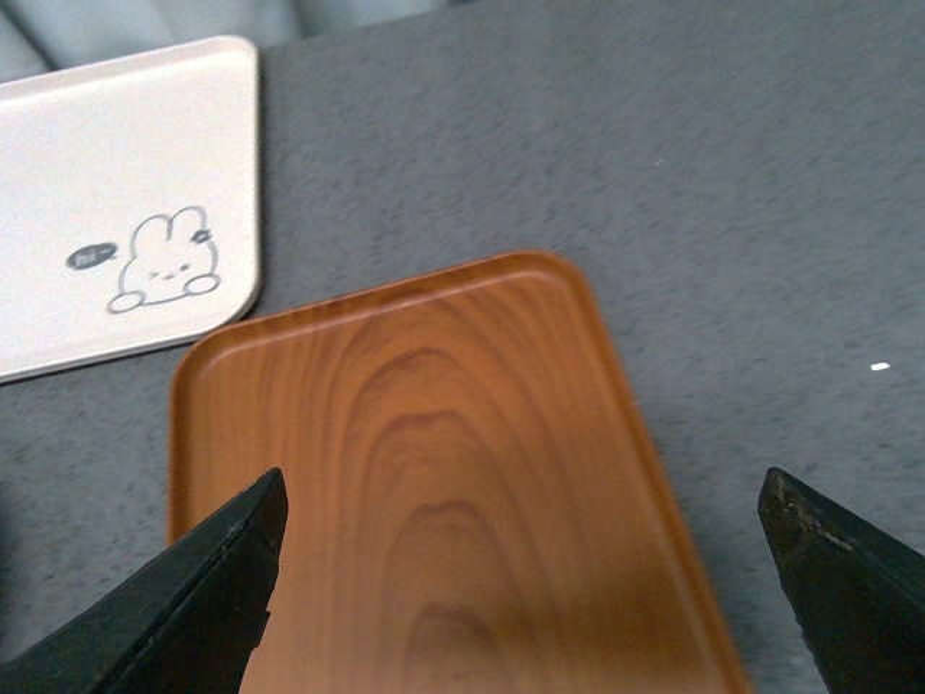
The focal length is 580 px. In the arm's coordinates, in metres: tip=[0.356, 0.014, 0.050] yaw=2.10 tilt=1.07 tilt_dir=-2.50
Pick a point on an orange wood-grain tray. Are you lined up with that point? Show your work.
Orange wood-grain tray: pixel (434, 477)
Going straight down, the gripper lands at: (551, 601)
Offset right in the picture ≈ -0.049 m
Offset up in the picture ≈ 0.052 m
Picture right, in the arm's axes = (cos(yaw), sin(yaw)) = (cos(2.10), sin(2.10)) = (-0.505, 0.863)
Picture up, in the arm's axes = (-sin(yaw), cos(yaw)) = (-0.863, -0.505)
Move = offset right × picture right + offset up × picture up = -0.049 × (-0.505, 0.863) + 0.052 × (-0.863, -0.505) = (-0.020, -0.069) m
New position = tip + move = (0.356, 0.014) + (-0.020, -0.069) = (0.336, -0.055) m
Distance to move = √((-0.020)² + (-0.069)²) = 0.072 m
Lined up (within 0.02 m)? 0.072 ≥ 0.02, so no
